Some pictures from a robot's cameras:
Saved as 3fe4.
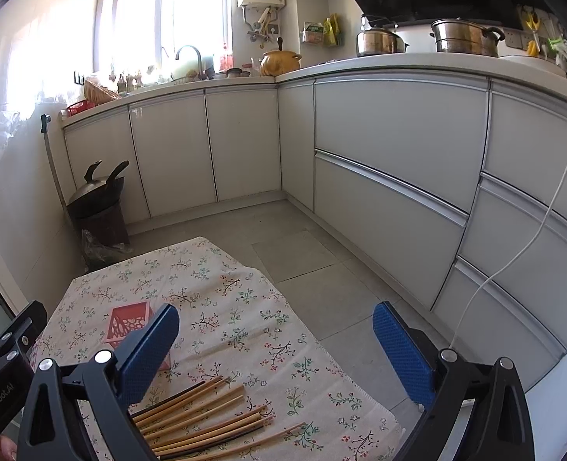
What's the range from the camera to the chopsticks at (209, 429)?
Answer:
22.8 centimeters
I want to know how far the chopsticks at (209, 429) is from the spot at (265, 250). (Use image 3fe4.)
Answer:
86.2 centimeters
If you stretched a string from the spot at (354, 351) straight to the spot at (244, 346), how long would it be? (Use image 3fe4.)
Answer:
40.0 centimeters
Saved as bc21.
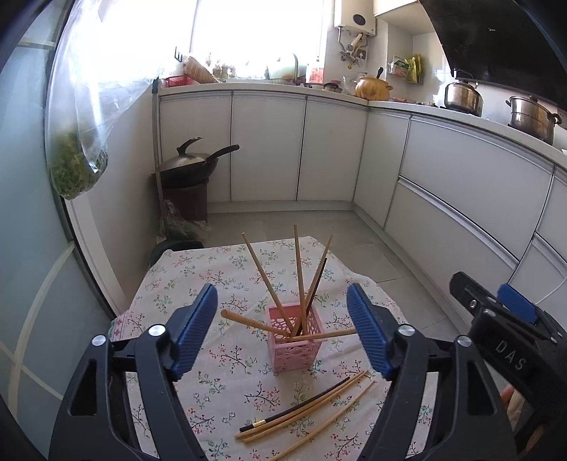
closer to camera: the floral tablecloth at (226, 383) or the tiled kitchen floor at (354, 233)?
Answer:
the floral tablecloth
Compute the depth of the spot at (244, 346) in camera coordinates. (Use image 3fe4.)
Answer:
36.1 centimeters
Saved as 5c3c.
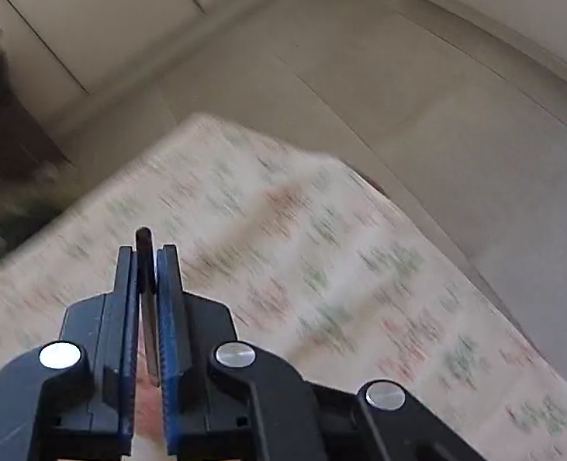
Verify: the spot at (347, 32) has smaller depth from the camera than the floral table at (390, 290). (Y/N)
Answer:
N
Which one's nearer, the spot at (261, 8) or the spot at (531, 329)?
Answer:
the spot at (531, 329)
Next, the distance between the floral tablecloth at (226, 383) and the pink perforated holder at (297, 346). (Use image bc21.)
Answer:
14.2 centimeters
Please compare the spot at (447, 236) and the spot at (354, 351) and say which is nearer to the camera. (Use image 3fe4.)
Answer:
the spot at (447, 236)
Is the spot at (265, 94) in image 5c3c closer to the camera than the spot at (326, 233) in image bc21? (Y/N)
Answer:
Y
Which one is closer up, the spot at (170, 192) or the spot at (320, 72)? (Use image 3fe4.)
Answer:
the spot at (320, 72)
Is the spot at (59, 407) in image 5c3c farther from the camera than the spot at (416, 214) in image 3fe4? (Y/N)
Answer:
N
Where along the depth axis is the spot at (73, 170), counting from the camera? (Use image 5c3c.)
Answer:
113.6 centimeters
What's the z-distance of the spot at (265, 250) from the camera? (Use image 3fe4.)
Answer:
107.1 centimeters
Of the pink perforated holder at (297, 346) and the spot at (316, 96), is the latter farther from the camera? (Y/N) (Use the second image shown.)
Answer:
Y
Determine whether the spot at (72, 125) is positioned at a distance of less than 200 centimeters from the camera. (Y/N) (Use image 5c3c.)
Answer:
Y
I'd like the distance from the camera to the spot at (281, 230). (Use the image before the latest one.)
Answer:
121.2 centimeters
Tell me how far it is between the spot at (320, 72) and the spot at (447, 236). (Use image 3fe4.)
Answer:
72.2 centimeters
